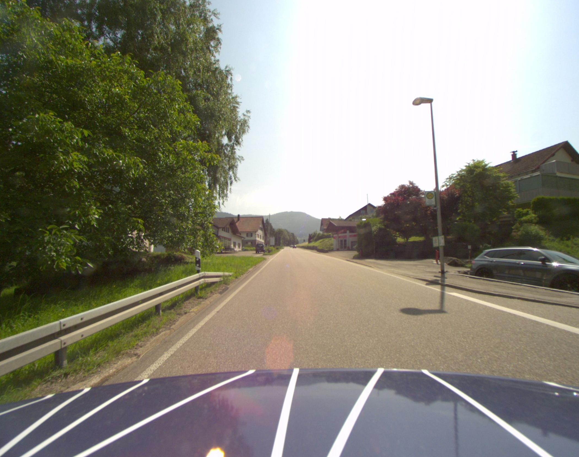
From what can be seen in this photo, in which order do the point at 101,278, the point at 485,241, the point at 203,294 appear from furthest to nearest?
the point at 485,241
the point at 101,278
the point at 203,294

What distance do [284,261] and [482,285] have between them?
15103mm

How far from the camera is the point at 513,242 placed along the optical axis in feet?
63.3

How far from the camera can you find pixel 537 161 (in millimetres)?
29436

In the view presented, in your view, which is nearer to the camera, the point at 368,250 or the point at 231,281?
the point at 231,281

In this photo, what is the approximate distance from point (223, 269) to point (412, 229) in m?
19.5

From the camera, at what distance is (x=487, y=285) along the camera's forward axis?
837cm

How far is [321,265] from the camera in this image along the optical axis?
17360 millimetres

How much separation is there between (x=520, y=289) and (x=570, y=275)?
1.20m

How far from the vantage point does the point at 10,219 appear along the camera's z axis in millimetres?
5229

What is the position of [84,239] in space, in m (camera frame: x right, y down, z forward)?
(-4.99, 0.27, 6.26)

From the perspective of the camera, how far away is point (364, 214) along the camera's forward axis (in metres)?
79.5

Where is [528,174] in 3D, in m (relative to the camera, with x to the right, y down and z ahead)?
(28.10, -6.34, 28.98)

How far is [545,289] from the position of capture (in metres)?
7.38

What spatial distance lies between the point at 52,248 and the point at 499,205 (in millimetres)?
27819

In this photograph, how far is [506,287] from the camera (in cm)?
809

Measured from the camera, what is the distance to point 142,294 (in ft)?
23.4

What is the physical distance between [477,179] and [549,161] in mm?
16562

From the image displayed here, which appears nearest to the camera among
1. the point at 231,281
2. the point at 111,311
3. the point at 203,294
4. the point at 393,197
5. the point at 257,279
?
the point at 111,311

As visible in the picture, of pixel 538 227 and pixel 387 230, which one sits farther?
pixel 387 230

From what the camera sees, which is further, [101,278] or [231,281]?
[101,278]

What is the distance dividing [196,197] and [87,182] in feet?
8.91

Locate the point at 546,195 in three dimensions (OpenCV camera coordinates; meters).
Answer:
(27.04, -3.45, 25.69)
